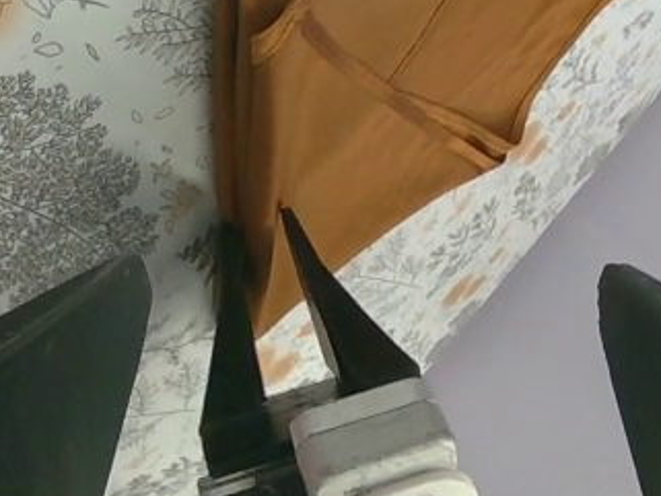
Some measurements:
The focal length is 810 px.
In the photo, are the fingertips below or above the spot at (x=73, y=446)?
Above.
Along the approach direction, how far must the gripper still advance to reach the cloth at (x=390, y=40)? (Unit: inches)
Roughly 7.9 in.
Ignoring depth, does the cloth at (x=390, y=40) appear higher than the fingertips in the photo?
Yes.
